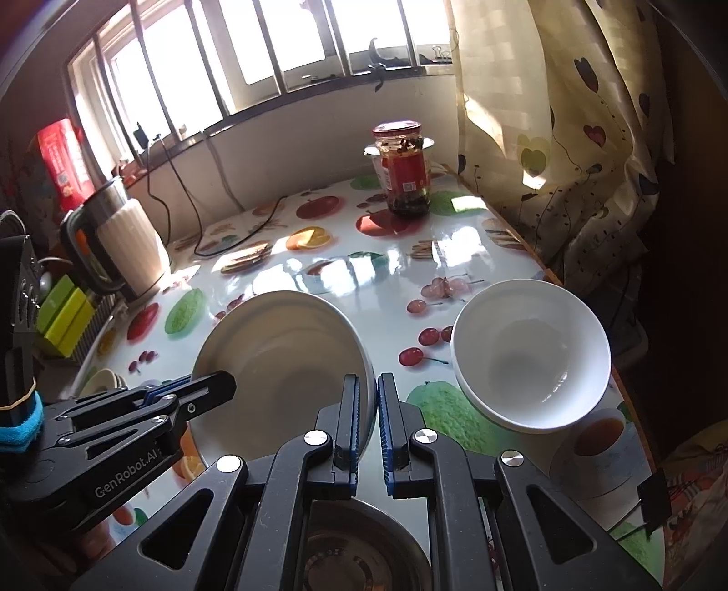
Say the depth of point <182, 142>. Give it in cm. 46 cm.
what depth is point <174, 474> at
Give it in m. 0.19 m.
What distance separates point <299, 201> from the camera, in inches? 21 in.
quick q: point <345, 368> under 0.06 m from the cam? No.
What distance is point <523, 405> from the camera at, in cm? 17 cm.
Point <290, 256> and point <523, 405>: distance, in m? 0.34 m.
